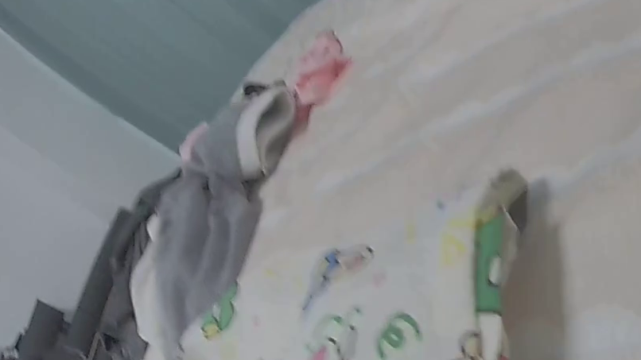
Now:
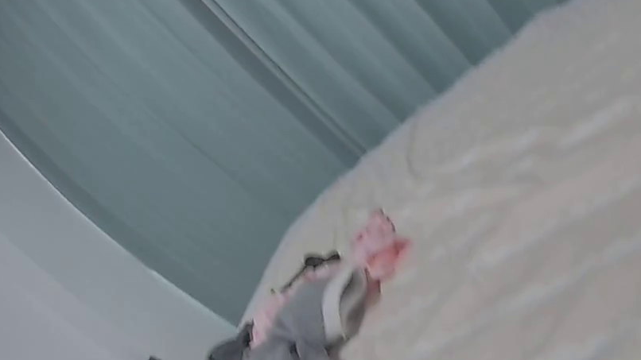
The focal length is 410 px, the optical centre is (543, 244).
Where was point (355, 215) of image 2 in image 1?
[310, 42]
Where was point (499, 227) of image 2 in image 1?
[448, 33]
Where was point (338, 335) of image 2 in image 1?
[257, 169]
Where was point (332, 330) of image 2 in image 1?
[249, 164]
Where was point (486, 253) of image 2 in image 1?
[424, 64]
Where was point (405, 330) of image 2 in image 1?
[321, 161]
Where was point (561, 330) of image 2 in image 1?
[495, 159]
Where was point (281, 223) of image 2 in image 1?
[249, 63]
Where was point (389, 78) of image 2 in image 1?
out of view
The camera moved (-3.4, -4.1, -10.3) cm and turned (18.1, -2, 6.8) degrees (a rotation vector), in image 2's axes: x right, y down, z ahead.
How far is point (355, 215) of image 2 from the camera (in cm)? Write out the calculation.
Same point in image 1: (310, 42)
Lens distortion: too large to triangulate
Depth ≈ 91.7 cm
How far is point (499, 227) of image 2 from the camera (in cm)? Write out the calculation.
Same point in image 1: (448, 33)
Lens distortion: too large to triangulate
Depth ≈ 46.3 cm
